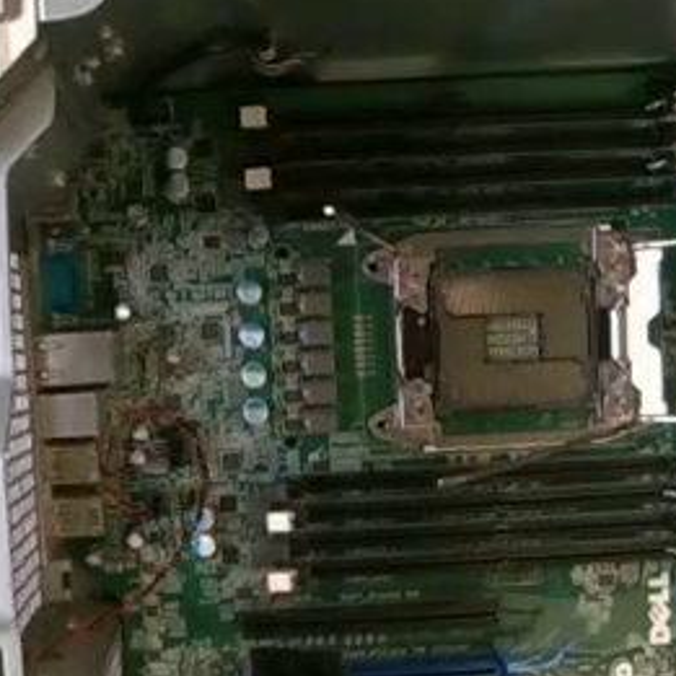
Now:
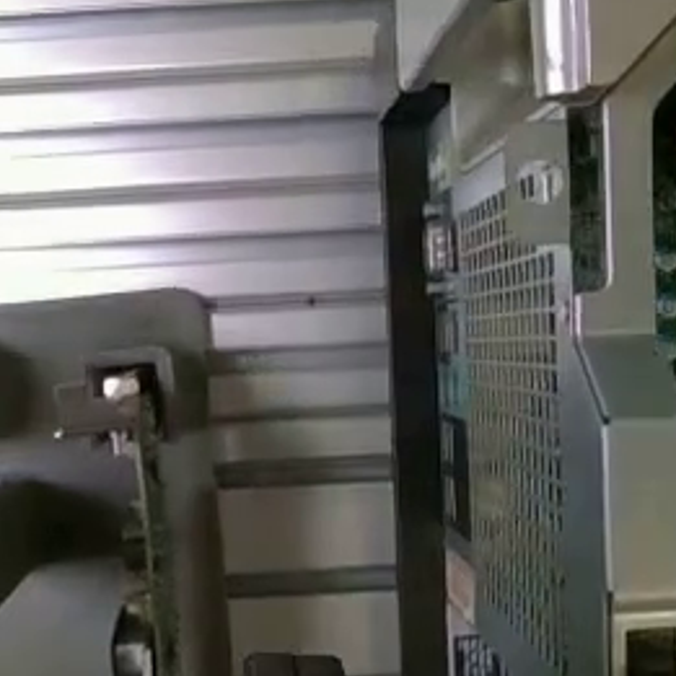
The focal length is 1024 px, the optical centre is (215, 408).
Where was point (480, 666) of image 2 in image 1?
out of view
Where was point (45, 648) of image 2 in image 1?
out of view
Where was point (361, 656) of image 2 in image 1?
out of view
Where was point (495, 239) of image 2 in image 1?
out of view
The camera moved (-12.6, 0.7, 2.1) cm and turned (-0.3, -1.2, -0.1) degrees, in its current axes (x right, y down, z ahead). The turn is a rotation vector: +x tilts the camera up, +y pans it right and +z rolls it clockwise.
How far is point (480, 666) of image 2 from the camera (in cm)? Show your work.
Match in image 1: out of view, so can't triangulate
Depth: about 34.6 cm
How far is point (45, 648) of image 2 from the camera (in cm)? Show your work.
Match in image 1: out of view, so can't triangulate
Depth: about 35.8 cm
